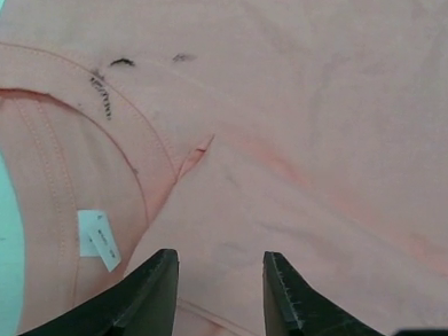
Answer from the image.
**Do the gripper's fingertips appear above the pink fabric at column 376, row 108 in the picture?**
Nope.

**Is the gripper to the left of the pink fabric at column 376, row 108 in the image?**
Yep.

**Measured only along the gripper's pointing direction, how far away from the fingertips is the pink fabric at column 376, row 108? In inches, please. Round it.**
5 inches forward.

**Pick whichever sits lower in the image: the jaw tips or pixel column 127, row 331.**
Pixel column 127, row 331.

